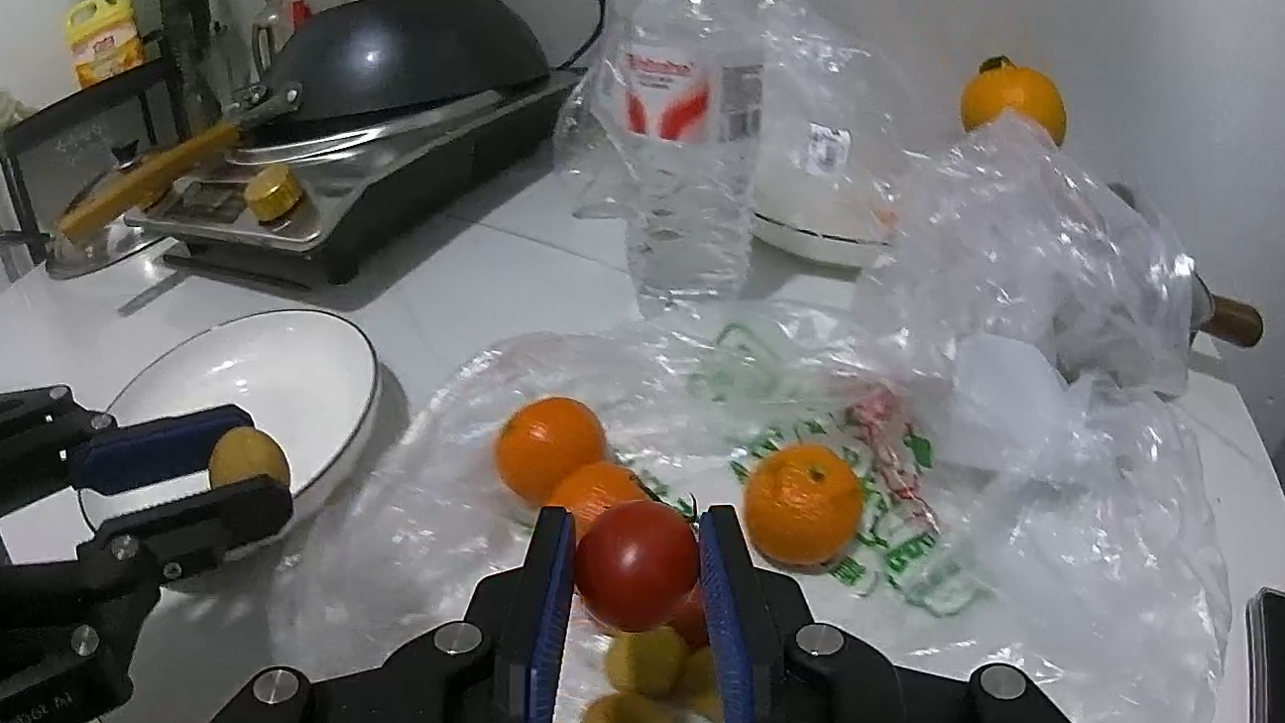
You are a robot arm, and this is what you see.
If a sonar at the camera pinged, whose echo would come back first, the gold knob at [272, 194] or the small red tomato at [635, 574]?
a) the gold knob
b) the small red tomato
b) the small red tomato
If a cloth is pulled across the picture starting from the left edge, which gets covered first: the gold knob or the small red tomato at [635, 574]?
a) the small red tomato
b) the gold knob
b) the gold knob
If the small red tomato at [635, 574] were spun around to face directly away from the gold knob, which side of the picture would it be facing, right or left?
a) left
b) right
b) right
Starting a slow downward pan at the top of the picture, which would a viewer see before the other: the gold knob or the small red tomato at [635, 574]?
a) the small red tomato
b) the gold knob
b) the gold knob
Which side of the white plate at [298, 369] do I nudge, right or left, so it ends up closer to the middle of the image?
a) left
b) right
a) left
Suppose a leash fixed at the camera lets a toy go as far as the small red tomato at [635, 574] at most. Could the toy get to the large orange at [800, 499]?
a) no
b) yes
a) no
